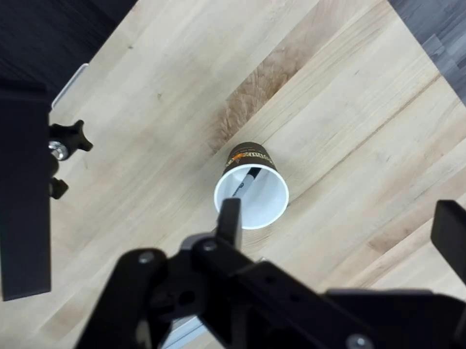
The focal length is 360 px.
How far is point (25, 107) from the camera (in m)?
0.241
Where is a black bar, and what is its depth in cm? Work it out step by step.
Location: (21, 194)
Opposite edges: (17, 80), (31, 295)
Apparent size = sqrt((31 - 17)^2 + (295 - 80)^2) = 215 px
Real size ≈ 16.7 cm
Distance = focal length * real size / apparent size = 360 * 16.7 / 215 = 28.0 cm
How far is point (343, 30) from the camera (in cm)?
45.1
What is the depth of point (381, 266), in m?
0.639
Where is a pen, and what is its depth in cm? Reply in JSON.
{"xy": [246, 183], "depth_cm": 45.7}
